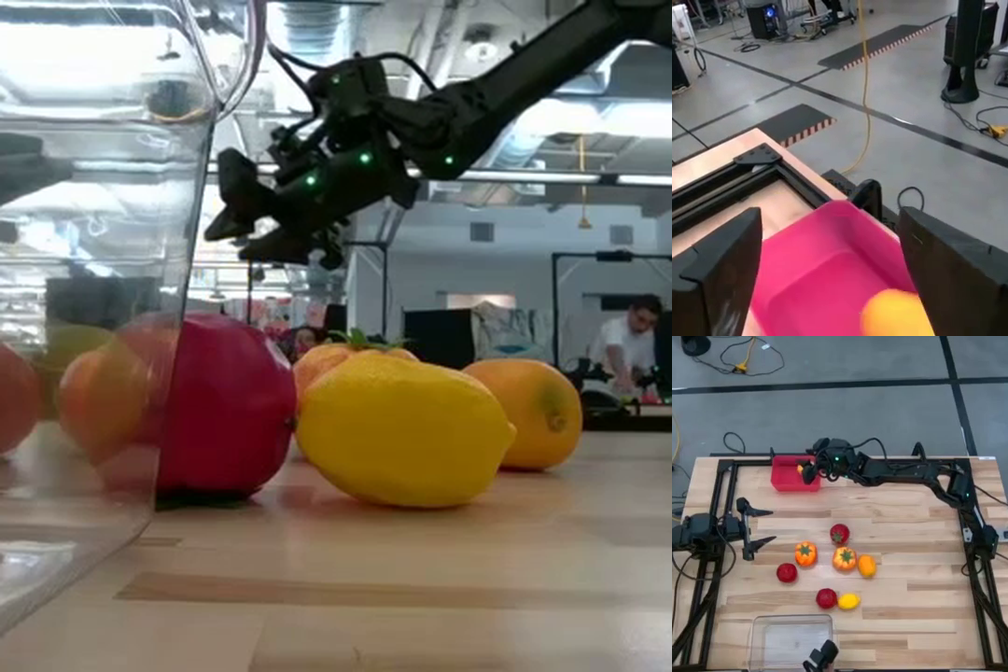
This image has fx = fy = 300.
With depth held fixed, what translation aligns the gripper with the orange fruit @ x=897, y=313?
right: 5.6 centimetres, then down: 11.4 centimetres

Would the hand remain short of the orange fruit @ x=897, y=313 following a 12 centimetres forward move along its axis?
no

